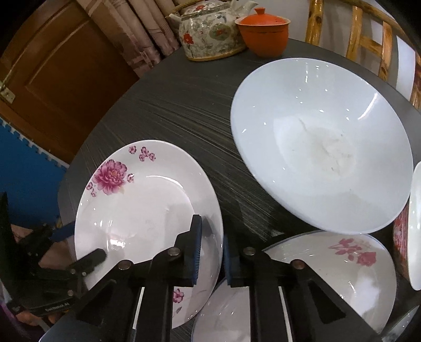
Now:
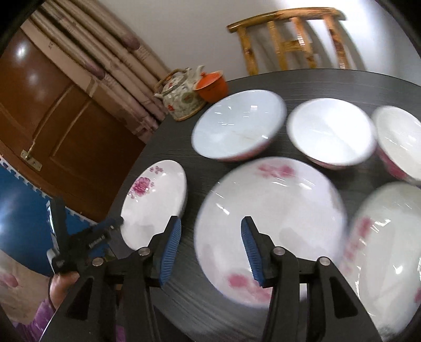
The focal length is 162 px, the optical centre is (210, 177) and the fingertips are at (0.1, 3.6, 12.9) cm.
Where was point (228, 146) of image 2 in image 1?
[289, 150]
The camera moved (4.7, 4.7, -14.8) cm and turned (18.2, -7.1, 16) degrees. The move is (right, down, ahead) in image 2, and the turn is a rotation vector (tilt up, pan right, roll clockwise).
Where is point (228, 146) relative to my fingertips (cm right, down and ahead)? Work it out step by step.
Match in image 1: (289, 150)
Lens distortion: small
With the camera's turn undone = (289, 150) rotated by (-18.2, 7.1, -16) degrees = (309, 177)
Shift in x = 309 - 228 = 81 px
Pixels from centre = 309 - 210 = 99 px
Depth = (focal length · move right - pixels from centre · move ahead) / shift = (162 · 4.7 - 99 · (-14.8)) / 81 = (761.4 - (-1465.2)) / 81 = 2226.6 / 81 = 27.5 cm
Right of the camera = (x - centre x) · depth / focal length = (228 - 210) · 27.5 / 162 = 3.1 cm
Down from the camera = (y - centre y) · depth / focal length = (146 - 177) · 27.5 / 162 = -5.3 cm
Offset = (right, down, depth) - fingertips = (3.1, -5.3, 27.5) - (0.1, 3.6, 12.9) = (3.0, -8.9, 14.6) cm
Between the fingers? no
